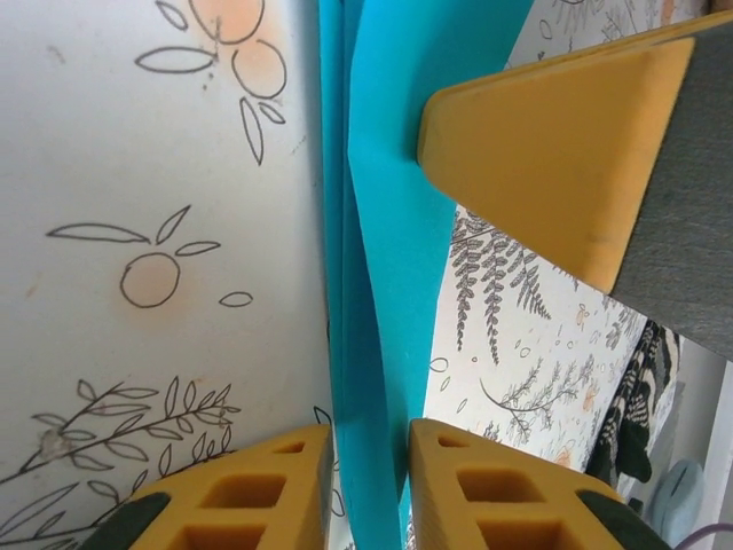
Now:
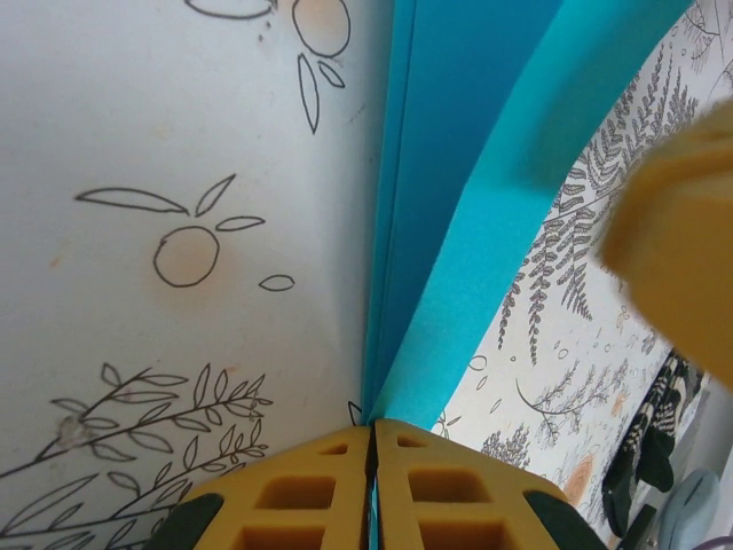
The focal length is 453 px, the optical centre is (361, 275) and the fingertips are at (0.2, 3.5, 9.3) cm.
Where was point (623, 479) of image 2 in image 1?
[603, 472]
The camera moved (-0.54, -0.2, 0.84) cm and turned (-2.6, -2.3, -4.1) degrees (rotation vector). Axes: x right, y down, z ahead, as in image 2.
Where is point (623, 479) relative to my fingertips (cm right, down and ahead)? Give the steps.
In image 1: (603, 472)
Lens distortion: small, but the point shifts too little to triangulate reliably
Depth by eye ≈ 27.2 cm
Right of the camera ≈ 16.0 cm
Down from the camera ≈ 12.4 cm
Offset = (right, down, depth) - fingertips = (16.0, 12.4, 27.2) - (0.2, 3.5, 9.3) = (15.8, 8.9, 17.9) cm
Between the fingers? no
